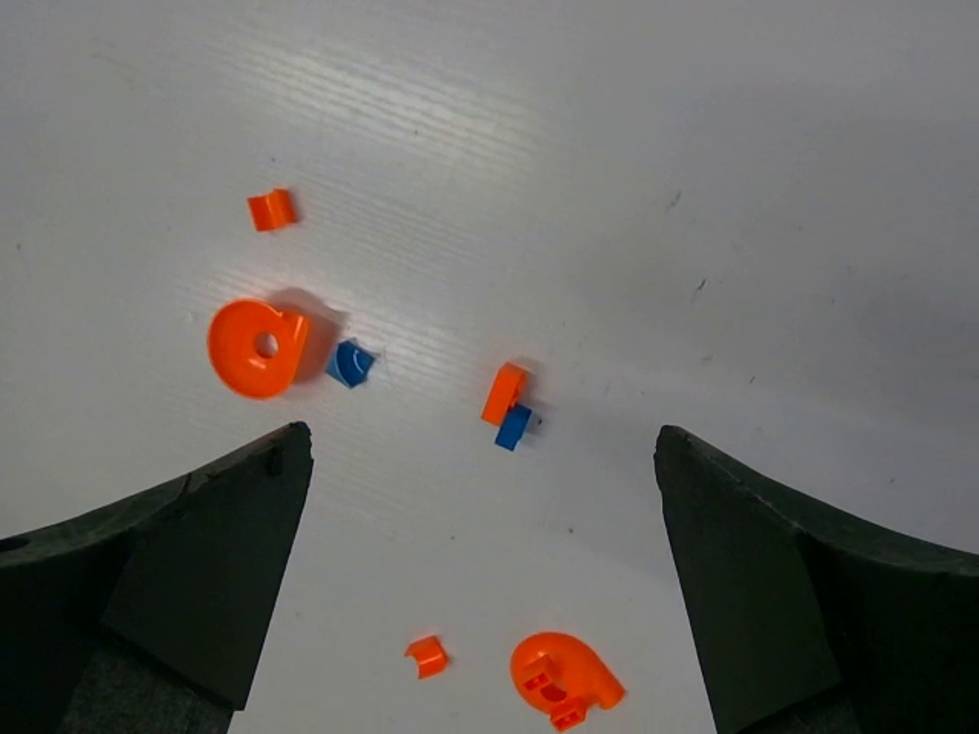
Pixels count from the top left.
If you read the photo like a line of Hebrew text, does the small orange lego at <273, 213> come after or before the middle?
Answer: after
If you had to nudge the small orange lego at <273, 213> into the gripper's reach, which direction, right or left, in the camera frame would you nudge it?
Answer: right
